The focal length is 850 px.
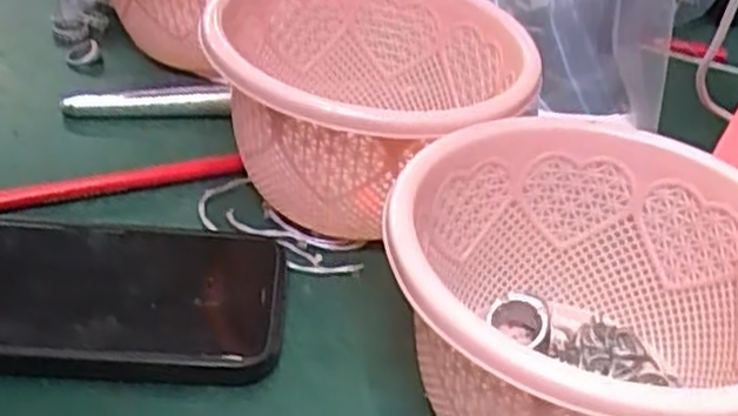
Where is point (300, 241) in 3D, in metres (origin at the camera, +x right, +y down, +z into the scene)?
(-0.032, 0.016, 0.398)

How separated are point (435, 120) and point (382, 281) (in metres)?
0.090

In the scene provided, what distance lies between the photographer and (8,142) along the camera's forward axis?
0.435 meters

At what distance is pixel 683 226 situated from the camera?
13.45 inches

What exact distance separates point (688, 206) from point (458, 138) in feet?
0.315

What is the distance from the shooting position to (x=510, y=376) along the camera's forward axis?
234 mm

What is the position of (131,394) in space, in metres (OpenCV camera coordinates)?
(-0.089, 0.070, 0.321)

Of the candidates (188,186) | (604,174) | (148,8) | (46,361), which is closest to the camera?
(46,361)

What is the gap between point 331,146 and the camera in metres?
0.341

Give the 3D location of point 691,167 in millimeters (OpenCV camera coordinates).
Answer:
(125, -16, 327)

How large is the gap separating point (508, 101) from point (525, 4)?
27.1 cm

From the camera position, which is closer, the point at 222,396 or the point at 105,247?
the point at 222,396

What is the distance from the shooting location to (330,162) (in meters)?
0.349

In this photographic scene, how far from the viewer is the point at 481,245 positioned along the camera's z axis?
1.166 feet

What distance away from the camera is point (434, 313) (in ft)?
0.810

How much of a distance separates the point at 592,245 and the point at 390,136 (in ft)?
0.339

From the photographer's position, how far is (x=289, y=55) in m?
0.433

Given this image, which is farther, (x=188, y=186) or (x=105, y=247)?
(x=188, y=186)

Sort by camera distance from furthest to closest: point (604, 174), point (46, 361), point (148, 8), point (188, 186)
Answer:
point (148, 8) → point (188, 186) → point (604, 174) → point (46, 361)

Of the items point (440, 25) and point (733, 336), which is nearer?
point (733, 336)

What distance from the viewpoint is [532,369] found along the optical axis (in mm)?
231

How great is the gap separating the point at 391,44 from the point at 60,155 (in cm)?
17.9

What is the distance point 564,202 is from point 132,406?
191 millimetres
